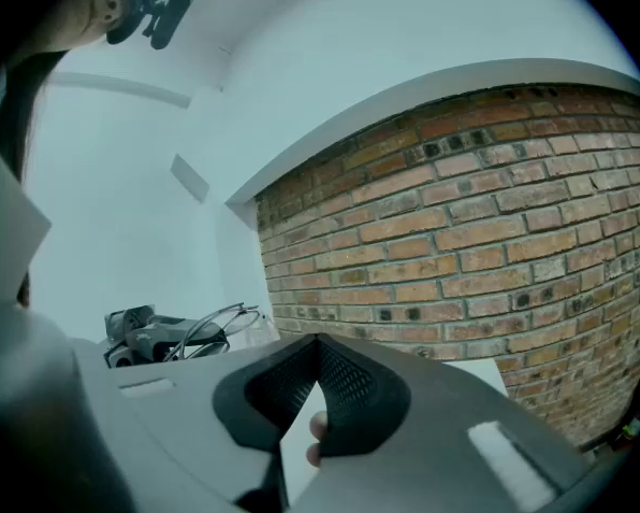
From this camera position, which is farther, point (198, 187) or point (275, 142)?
point (198, 187)

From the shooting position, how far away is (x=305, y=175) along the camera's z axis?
0.573 metres

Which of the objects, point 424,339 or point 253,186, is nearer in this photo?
point 424,339

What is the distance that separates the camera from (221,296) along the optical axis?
614mm

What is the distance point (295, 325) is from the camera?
64.4cm

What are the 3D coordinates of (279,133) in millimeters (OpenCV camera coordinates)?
(-126, -380, 424)

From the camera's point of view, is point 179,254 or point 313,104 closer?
point 313,104

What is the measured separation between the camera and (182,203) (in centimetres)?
60.4

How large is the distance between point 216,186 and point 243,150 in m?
0.219

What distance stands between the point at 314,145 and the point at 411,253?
417 mm

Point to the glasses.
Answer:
(223,325)

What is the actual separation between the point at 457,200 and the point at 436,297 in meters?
0.248

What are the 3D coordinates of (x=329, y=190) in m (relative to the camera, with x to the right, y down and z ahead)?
(0.030, -0.221, 0.520)

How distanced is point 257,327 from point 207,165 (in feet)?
2.466

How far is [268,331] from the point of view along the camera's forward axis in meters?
0.584

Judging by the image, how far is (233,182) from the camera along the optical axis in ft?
1.918

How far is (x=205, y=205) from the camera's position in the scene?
0.657 meters

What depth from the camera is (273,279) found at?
28.07 inches
